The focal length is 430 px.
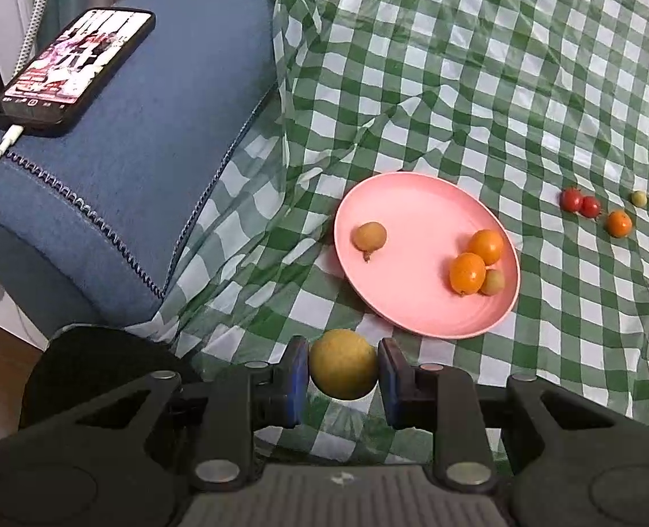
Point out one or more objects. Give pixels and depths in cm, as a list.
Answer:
- green checked cloth (528, 59): 56.7 cm
- small green fruit (638, 198): 54.2 cm
- yellow-green round fruit (342, 364): 12.9 cm
- pink plate (414, 209): 45.8 cm
- blue cushion (126, 148): 26.5 cm
- phone (71, 70): 25.0 cm

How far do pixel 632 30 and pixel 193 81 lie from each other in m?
0.717

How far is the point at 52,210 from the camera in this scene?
21.8cm

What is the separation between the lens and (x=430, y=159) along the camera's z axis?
515 millimetres

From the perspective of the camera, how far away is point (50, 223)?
216 mm

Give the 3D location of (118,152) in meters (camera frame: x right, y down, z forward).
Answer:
(-0.141, -0.073, 0.258)

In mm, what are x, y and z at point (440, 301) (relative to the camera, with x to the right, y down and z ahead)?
(111, 38, 402)

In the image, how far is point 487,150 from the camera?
546 millimetres

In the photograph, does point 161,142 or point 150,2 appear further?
point 150,2

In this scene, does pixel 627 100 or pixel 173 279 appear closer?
pixel 173 279

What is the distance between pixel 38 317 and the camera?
31.0cm

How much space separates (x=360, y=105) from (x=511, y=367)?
378 mm

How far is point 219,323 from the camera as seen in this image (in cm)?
34.4

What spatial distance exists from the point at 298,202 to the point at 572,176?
16.52 inches

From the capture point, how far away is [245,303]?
0.359 meters

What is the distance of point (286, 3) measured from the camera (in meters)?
0.443

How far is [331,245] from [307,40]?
308 mm

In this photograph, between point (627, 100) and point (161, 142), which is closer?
point (161, 142)
